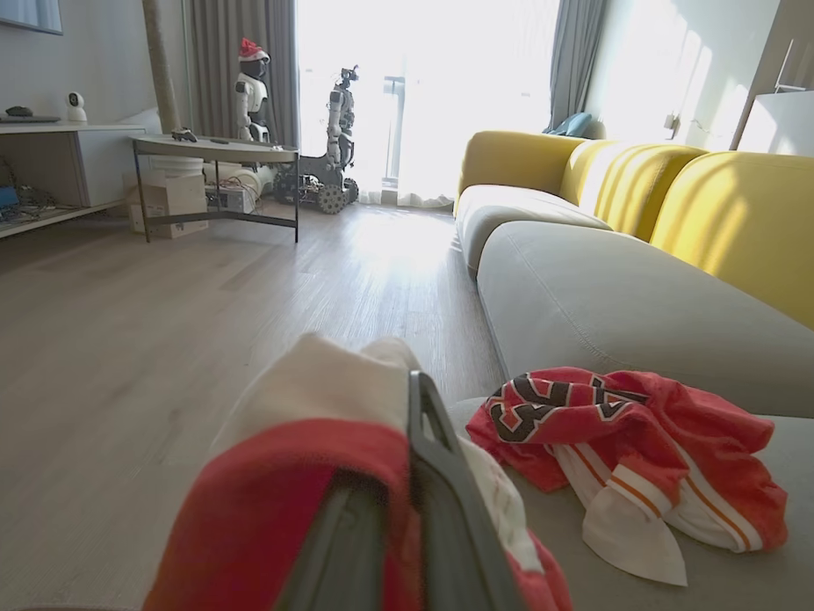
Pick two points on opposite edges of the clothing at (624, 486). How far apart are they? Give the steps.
Actual span ≈ 13.2 cm
Edge pixels: (600, 556), (662, 378)
Span in pixels = √((662 − 600)² + (556 − 378)²) = 188 px
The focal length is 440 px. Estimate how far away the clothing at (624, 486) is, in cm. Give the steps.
Depth = focal length × actual span ÷ span in pixels = 440 × 13.2 ÷ 188 = 30.9 cm
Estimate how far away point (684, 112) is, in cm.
206.5
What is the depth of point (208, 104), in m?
3.454
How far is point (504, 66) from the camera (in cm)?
350.6
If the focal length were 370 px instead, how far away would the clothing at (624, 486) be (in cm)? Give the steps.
Depth = focal length × actual span ÷ span in pixels = 370 × 13.2 ÷ 188 = 26.0 cm
